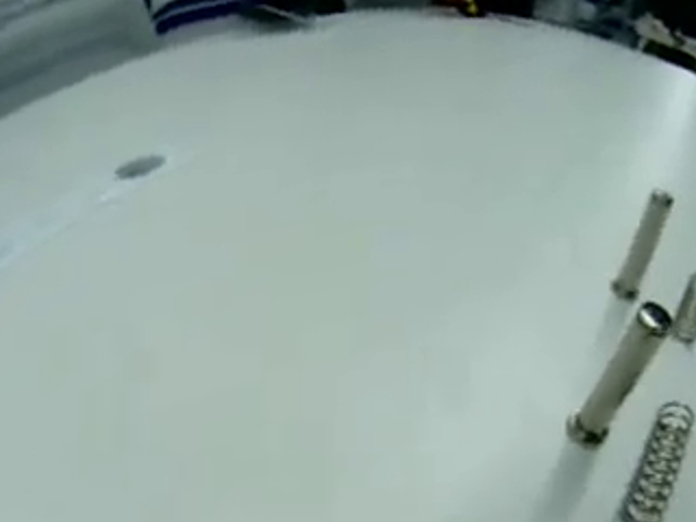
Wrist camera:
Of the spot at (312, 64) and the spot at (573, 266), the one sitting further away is the spot at (312, 64).
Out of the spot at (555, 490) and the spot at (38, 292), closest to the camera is the spot at (555, 490).
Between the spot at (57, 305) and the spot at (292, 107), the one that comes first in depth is the spot at (57, 305).
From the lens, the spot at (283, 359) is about 173 mm away.
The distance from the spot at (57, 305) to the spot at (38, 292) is 25 mm.
